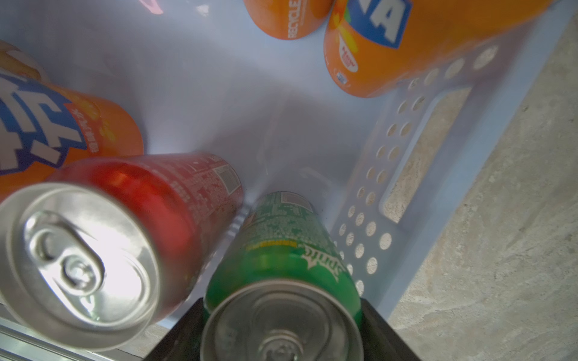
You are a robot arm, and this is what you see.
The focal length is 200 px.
sideways and up-down fingertip shift to the green can at (281, 256):
0 millimeters to the left, 36 millimeters up.
